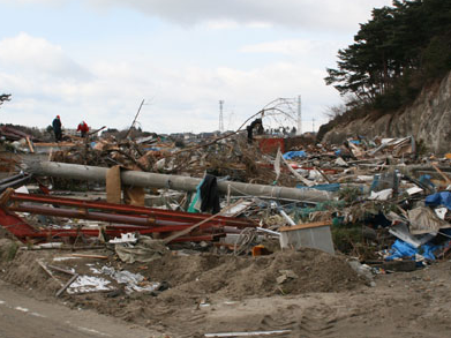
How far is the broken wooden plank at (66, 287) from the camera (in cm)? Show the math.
Edge pixels: (55, 296), (78, 275)
True size ~ 42.2 cm
Apparent size = sqrt((78 - 55)**2 + (296 - 275)**2) = 31 px
Focal length ~ 580 px
Distance from the camera = focal length * true size / apparent size = 580 * 42.2 / 31 = 789.5 cm
